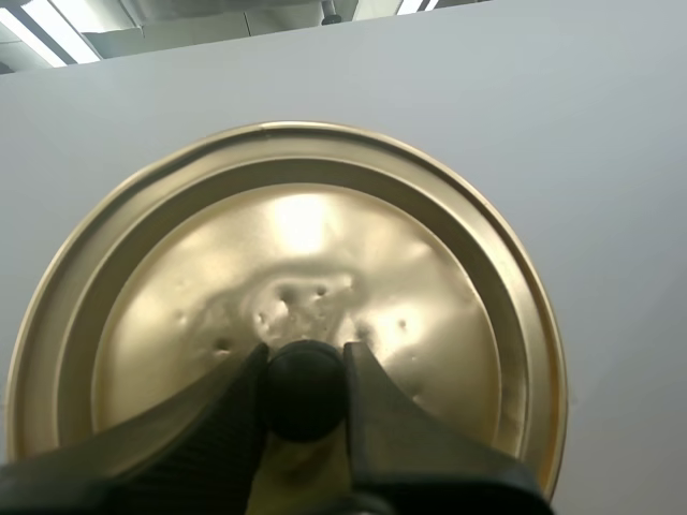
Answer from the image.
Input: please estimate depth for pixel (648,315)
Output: Estimated at 47.9cm.
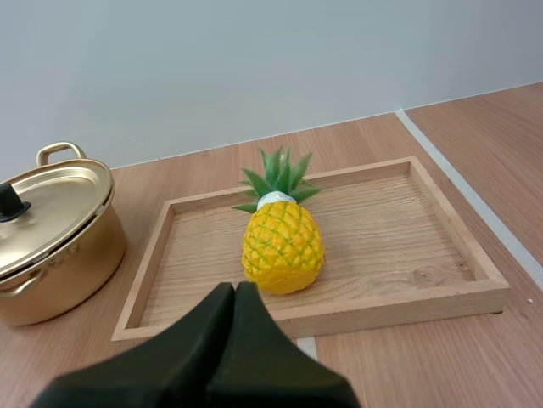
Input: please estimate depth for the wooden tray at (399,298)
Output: Estimated at 20.5cm.
